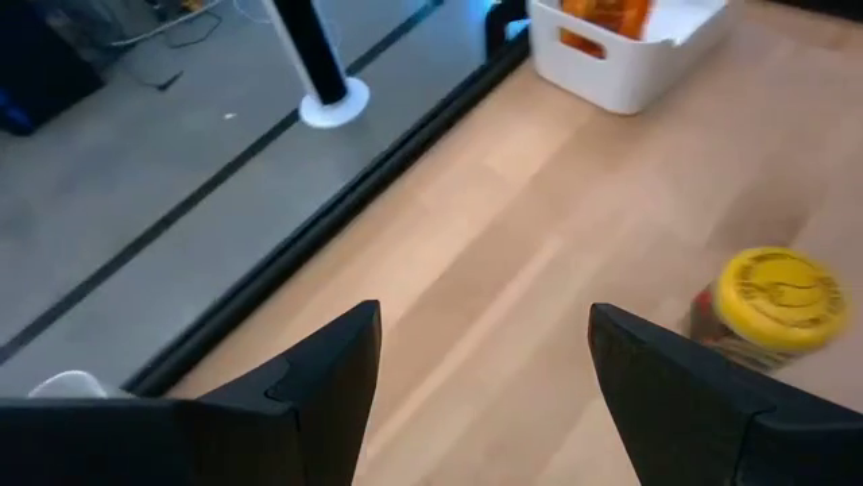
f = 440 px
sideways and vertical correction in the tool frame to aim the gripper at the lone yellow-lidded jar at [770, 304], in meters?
right 0.137 meters, down 0.033 meters
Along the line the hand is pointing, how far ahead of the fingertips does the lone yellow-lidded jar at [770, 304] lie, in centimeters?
about 7.5 centimeters
